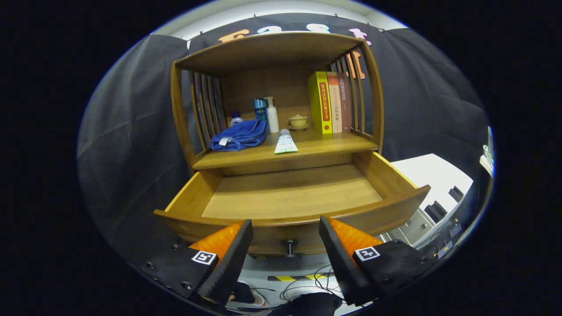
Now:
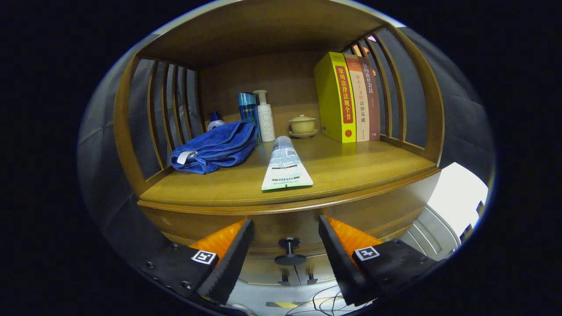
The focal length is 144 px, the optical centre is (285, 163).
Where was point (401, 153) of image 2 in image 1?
[358, 139]
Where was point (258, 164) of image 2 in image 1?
[270, 145]
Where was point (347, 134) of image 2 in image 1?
[326, 128]
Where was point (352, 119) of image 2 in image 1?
[329, 118]
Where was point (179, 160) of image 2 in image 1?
[221, 143]
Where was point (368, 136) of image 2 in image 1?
[341, 129]
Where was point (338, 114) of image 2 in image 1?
[320, 115]
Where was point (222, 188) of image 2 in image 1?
[253, 155]
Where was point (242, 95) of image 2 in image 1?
[256, 100]
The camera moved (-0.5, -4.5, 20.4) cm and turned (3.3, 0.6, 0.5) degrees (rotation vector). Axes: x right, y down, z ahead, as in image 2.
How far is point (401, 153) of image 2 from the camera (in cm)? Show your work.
Match in image 1: (358, 139)
Lens distortion: too large to triangulate
Estimated depth ≈ 22.0 cm
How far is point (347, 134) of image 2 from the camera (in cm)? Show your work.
Match in image 1: (326, 128)
Lens distortion: too large to triangulate
Estimated depth ≈ 32.1 cm
